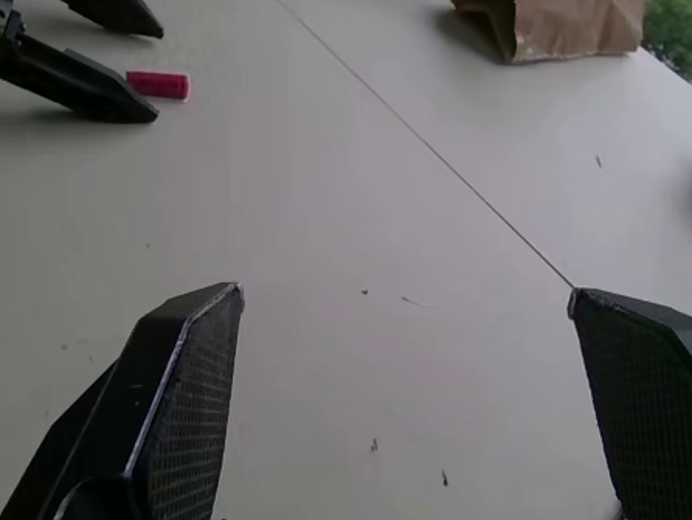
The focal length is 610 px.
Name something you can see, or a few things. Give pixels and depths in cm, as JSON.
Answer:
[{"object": "cap", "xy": [157, 84], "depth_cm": 32.6}]

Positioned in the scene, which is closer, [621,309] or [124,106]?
[621,309]

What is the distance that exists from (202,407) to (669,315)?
0.062m

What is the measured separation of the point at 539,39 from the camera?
1.618 feet

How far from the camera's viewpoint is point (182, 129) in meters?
0.330

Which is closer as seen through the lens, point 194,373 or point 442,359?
point 194,373

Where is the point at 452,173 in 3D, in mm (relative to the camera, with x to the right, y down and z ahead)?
(69, -56, 403)

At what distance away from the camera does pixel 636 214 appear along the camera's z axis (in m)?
0.432

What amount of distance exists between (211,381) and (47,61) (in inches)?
9.79

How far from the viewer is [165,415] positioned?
2.53 inches

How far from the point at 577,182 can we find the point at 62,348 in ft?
1.155

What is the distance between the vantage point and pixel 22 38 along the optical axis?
0.265 m

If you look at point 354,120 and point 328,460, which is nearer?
point 328,460

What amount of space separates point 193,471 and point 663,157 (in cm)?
52.7

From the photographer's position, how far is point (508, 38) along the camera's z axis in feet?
1.586

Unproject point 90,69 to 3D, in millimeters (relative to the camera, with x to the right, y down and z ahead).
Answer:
(-120, -90, 284)

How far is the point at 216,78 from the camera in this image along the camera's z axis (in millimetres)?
372

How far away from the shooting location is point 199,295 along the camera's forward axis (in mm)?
92
